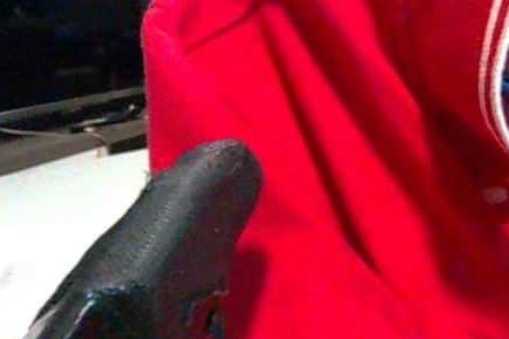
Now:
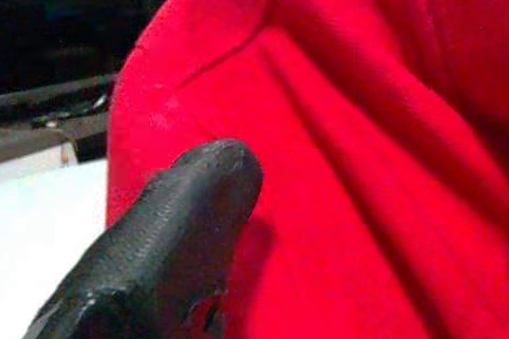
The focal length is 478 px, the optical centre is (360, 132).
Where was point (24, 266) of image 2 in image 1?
hidden
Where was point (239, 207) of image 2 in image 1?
on the gripper
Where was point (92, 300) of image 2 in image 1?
on the gripper
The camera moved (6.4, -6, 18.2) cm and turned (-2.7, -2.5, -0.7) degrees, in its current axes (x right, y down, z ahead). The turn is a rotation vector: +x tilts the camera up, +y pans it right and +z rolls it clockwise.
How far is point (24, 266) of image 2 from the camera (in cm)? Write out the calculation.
Same point in image 1: hidden, so can't triangulate
Depth ≈ 35.7 cm
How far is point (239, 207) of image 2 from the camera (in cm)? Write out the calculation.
Same point in image 1: it moves with the camera, so can't triangulate
Depth ≈ 9.0 cm
